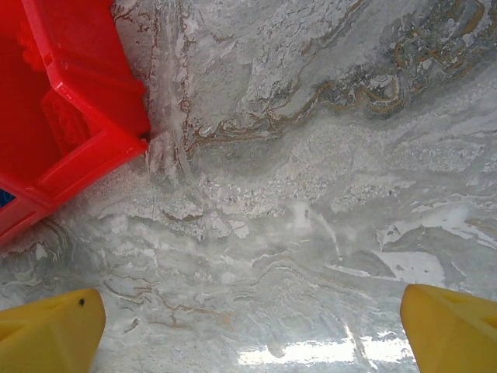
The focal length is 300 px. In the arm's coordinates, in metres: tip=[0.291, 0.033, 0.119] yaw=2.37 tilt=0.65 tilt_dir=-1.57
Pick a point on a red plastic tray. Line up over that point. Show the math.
Red plastic tray: at (74, 120)
Going straight down, the gripper lands at: (332, 243)
Gap right in the picture ≈ -0.206 m
Gap up in the picture ≈ 0.095 m
Picture right, in the arm's axes = (cos(yaw), sin(yaw)) = (cos(2.37), sin(2.37)) = (-0.717, 0.697)
Picture up, in the arm's axes = (-sin(yaw), cos(yaw)) = (-0.697, -0.717)
Move = gap right × picture right + gap up × picture up = -0.206 × (-0.717, 0.697) + 0.095 × (-0.697, -0.717) = (0.081, -0.212) m
New position = tip + move = (0.291, 0.033) + (0.081, -0.212) = (0.372, -0.179) m
Distance to move = √(0.081² + (-0.212)²) = 0.227 m
Lined up before moving (within 0.02 m)? 0.227 ≥ 0.02, so no
